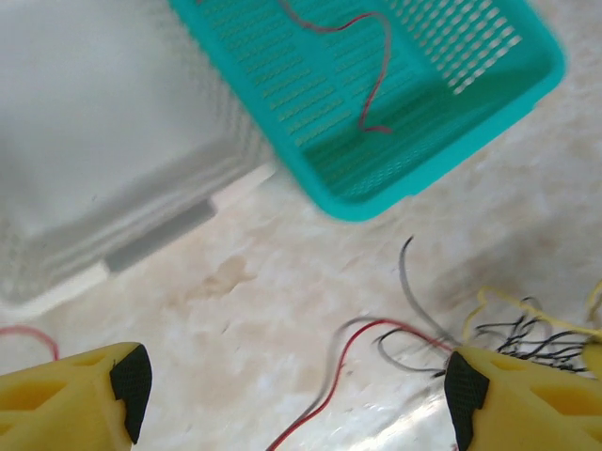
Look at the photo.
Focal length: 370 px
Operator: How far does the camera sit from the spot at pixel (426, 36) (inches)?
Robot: about 15.1 in
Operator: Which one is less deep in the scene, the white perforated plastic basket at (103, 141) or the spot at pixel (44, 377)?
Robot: the spot at pixel (44, 377)
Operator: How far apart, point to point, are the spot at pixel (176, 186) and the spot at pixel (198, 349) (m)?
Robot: about 0.145 m
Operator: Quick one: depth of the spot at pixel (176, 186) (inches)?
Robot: about 13.2 in
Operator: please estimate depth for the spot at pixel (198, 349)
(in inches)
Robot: about 12.3 in
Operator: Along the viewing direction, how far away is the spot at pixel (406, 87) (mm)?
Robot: about 393 mm
